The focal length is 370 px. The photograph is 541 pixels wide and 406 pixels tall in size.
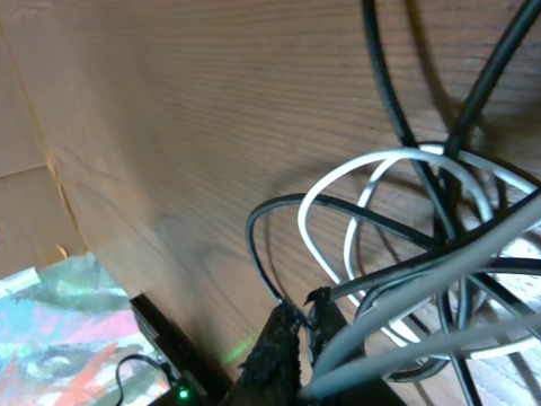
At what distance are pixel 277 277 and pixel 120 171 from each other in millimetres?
263

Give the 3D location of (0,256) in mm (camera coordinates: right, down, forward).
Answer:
(-542, 108, 770)

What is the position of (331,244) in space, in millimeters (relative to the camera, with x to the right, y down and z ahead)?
(30, 20, 177)

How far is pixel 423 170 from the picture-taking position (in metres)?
0.114

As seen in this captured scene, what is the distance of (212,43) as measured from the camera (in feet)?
0.639

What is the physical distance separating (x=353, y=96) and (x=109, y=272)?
2.266 feet

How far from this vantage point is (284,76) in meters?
0.162

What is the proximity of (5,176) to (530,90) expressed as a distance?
86.3 cm

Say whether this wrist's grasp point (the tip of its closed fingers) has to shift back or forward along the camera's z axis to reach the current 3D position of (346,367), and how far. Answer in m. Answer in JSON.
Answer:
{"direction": "back", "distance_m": 0.030}

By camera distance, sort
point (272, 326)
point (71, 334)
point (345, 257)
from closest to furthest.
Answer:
point (272, 326)
point (345, 257)
point (71, 334)

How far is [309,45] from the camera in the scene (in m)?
0.144

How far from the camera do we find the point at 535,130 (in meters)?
0.094

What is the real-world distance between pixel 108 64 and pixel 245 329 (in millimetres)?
254

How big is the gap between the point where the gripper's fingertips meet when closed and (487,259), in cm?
5.7

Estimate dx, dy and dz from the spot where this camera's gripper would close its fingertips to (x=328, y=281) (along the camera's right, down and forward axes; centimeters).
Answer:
(2.4, 0.7, 9.6)

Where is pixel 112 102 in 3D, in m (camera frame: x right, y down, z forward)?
(-0.147, -0.094, 0.350)

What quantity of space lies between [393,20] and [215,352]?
360 millimetres

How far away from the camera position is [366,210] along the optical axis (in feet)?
0.439

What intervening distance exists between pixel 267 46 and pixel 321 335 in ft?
0.427

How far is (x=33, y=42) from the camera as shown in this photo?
51.2 cm

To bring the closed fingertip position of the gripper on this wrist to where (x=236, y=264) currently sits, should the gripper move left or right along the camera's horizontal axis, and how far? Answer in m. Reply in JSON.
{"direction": "left", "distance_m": 0.031}

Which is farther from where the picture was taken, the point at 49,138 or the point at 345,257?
the point at 49,138

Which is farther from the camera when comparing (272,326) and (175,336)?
(175,336)

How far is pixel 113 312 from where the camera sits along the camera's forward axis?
976 millimetres

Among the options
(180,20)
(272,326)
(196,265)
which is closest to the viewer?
(272,326)

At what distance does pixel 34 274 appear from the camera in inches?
32.22

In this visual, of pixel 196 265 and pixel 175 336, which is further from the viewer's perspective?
pixel 175 336
